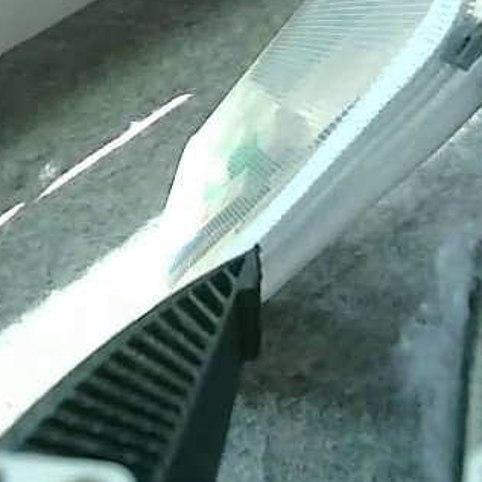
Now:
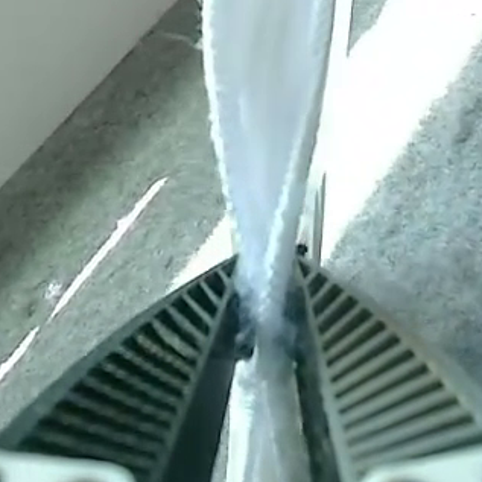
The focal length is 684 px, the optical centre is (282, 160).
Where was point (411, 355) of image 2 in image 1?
on the gripper
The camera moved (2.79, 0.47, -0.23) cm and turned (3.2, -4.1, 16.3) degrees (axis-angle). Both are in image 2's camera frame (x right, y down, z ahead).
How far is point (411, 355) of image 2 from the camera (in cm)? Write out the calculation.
Match in image 1: it moves with the camera, so can't triangulate
Estimated depth ≈ 9.9 cm
